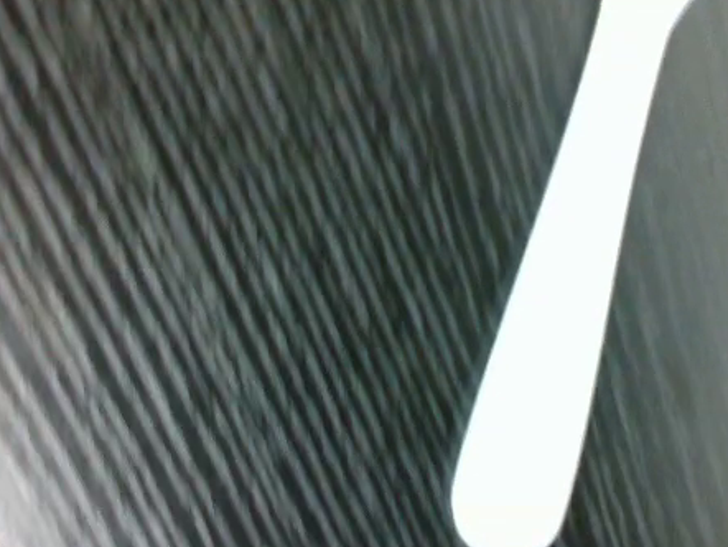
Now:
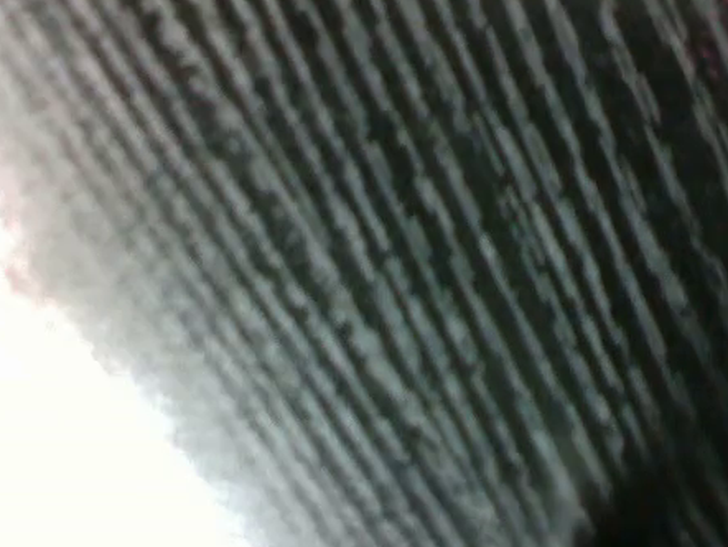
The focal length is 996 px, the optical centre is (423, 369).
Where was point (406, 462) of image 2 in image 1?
out of view
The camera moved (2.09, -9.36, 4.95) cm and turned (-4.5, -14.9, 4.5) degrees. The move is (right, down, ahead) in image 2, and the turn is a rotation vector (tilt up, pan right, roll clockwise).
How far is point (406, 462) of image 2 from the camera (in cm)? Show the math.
In image 1: out of view, so can't triangulate
Estimated depth ≈ 11.7 cm
